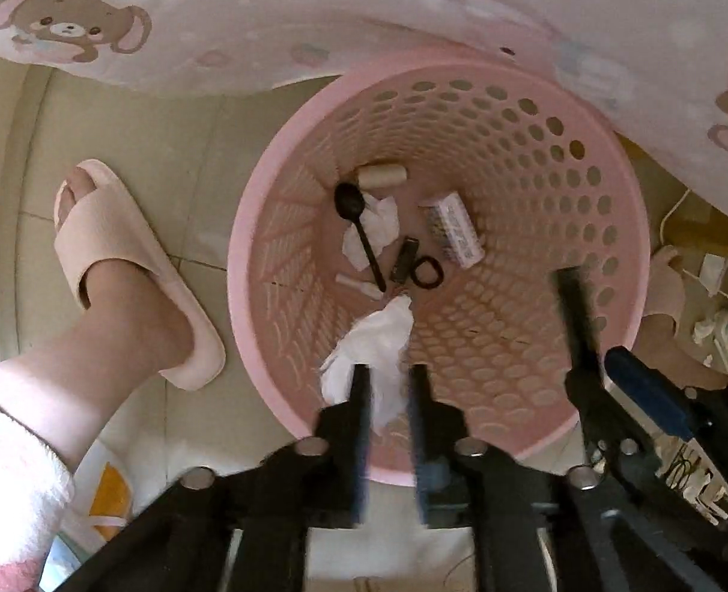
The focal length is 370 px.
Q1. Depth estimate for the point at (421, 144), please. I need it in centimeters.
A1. 29.6 centimeters

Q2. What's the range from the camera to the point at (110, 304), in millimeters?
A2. 255 millimeters

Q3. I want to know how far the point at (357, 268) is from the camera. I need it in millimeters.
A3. 372 millimeters

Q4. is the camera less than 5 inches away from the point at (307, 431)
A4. No

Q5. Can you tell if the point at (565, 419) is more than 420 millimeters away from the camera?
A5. No

